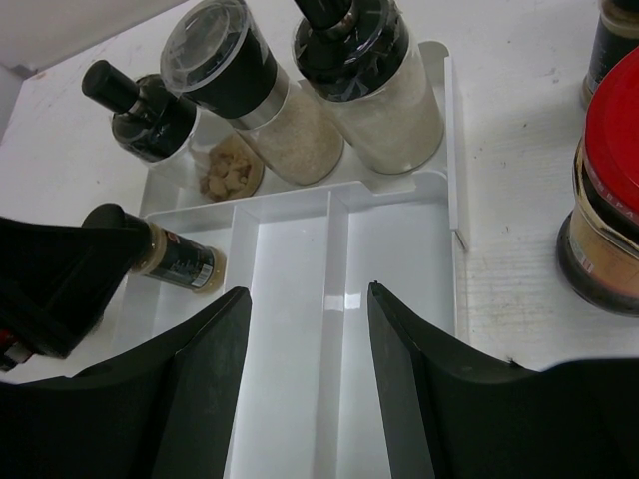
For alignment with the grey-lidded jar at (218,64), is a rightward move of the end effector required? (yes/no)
No.
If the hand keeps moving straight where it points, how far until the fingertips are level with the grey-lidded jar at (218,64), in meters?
0.119 meters more.
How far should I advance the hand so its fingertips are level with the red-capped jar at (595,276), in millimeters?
17 millimeters ahead.
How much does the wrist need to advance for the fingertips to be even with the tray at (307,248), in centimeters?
10.6 centimeters along the approach axis.
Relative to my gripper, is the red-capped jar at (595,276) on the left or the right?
Right, judging by the image.
